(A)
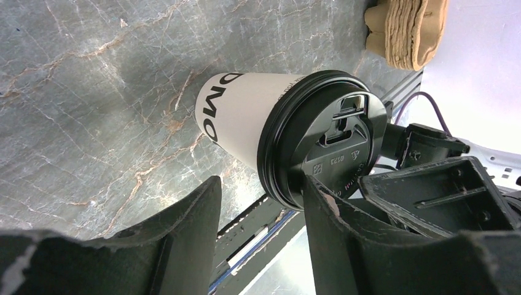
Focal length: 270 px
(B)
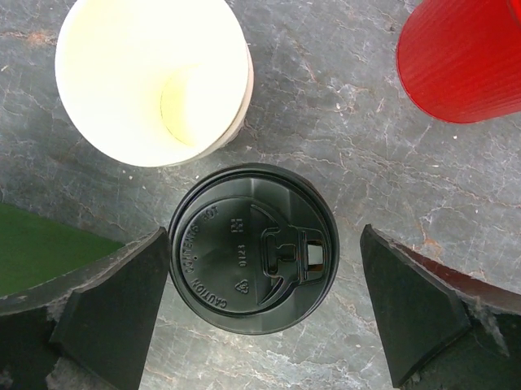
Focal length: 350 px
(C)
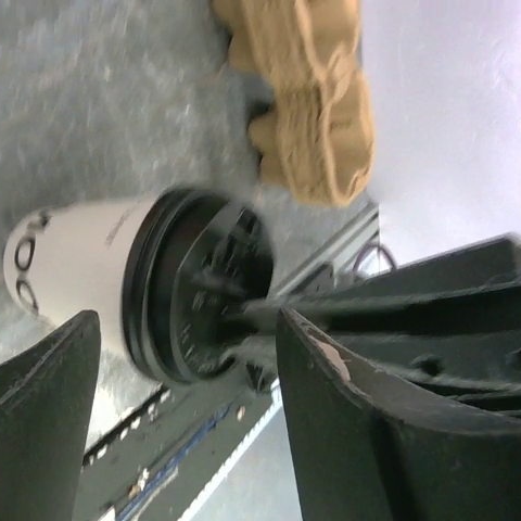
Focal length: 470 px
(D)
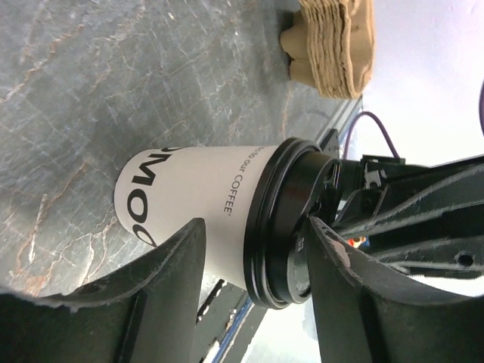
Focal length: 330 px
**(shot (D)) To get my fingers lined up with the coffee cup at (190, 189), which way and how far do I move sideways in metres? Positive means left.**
+0.033

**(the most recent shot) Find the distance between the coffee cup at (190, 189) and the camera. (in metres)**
0.169

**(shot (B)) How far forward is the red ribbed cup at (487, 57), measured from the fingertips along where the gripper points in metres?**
0.086

